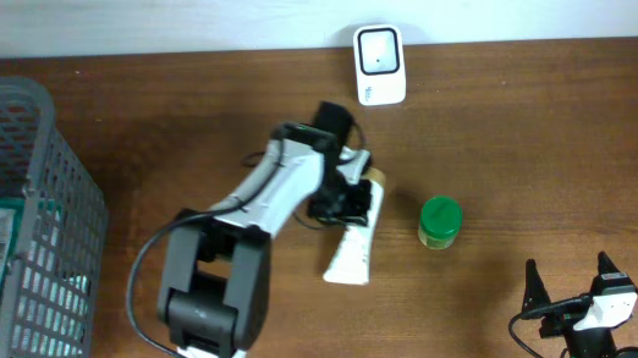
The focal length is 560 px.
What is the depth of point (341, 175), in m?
0.802
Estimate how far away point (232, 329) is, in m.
0.525
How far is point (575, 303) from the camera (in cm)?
70.2
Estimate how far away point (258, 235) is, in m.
0.518
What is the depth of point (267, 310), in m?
0.576
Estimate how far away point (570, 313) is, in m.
0.695
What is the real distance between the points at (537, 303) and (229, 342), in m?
0.382
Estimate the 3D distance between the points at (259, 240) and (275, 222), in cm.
7.1
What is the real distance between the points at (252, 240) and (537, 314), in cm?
39.6
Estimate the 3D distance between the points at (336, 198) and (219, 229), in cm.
28.4
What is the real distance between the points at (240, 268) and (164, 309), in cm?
9.0
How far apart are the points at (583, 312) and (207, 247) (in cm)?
45.9
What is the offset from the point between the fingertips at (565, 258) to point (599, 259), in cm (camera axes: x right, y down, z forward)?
4.8, 0.2, 0.2
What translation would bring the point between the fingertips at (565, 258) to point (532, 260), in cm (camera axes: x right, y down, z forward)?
-4.9, 0.2, -1.4
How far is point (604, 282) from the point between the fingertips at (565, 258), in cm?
6.3
